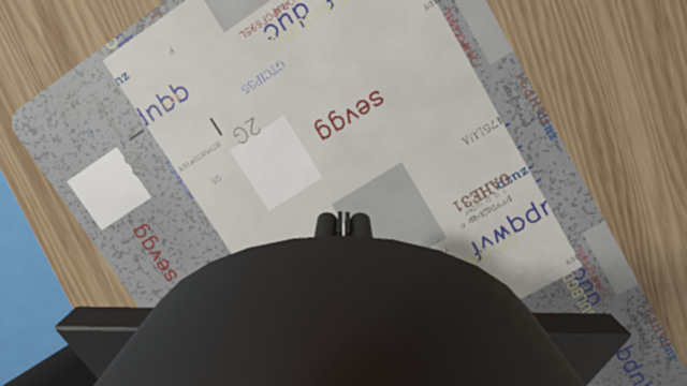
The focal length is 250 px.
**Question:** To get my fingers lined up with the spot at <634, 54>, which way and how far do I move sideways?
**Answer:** 18.8 cm right

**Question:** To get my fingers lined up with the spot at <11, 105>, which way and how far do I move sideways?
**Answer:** 23.8 cm left

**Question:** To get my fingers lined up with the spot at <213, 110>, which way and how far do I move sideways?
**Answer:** 9.1 cm left

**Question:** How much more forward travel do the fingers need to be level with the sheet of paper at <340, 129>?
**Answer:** Roughly 7.8 cm

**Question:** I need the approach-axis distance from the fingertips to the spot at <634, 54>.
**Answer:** Roughly 9.2 cm

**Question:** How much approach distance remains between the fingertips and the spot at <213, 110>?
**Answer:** Roughly 8.5 cm

